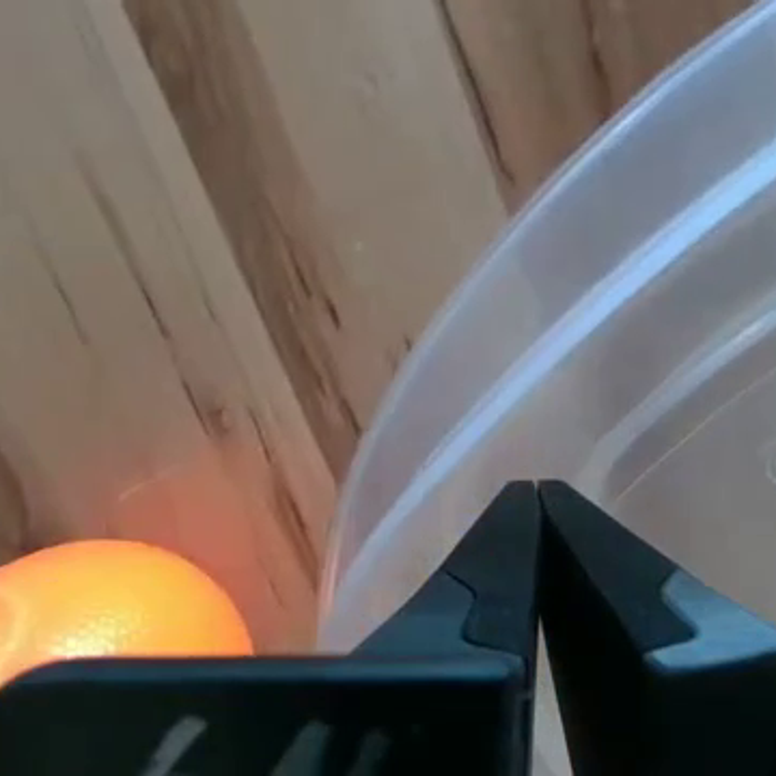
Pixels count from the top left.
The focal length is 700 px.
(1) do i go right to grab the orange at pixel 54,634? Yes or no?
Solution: No
